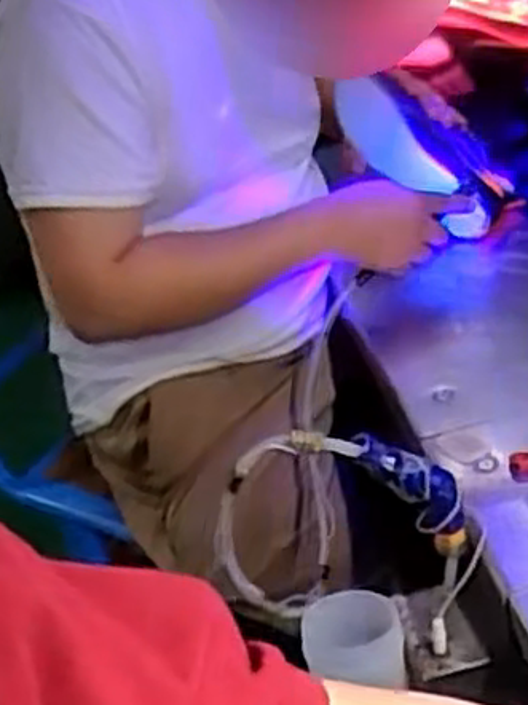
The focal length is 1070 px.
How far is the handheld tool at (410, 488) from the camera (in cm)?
74.4
